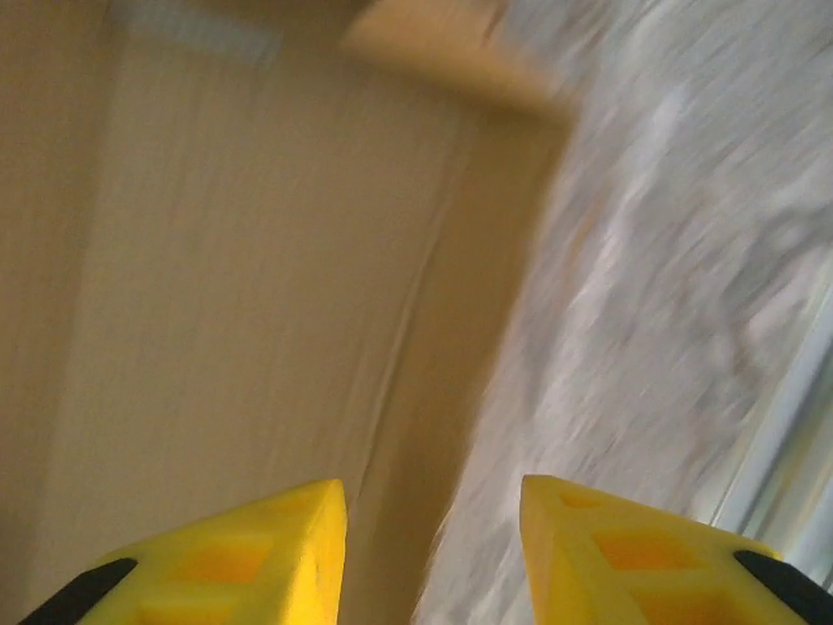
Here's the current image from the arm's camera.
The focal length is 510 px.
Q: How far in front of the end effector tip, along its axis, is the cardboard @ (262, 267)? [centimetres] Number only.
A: 5.3
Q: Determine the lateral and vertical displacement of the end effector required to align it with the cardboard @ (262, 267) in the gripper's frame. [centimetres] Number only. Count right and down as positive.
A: [-4.3, -2.6]
